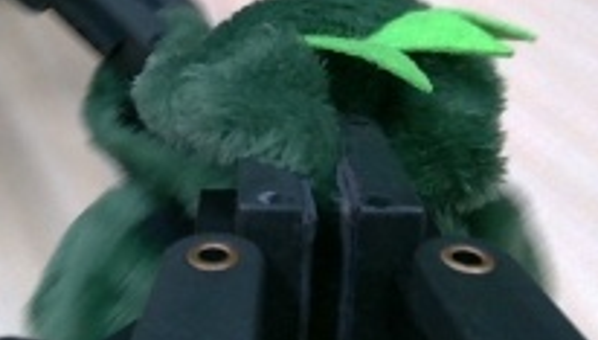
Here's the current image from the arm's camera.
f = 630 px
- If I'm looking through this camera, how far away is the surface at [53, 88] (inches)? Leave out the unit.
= 11.3
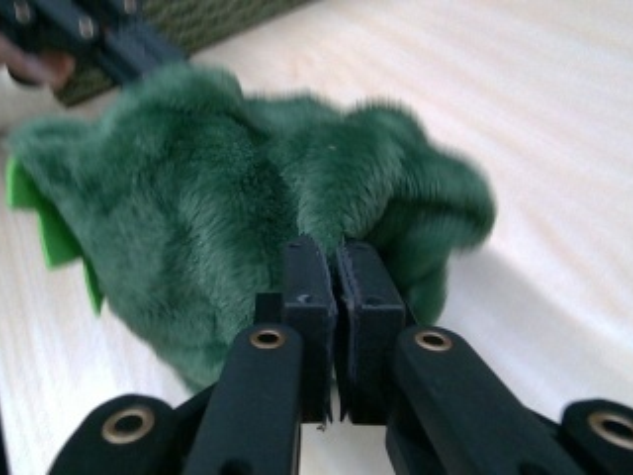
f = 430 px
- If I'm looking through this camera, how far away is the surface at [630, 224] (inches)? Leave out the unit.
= 8.3
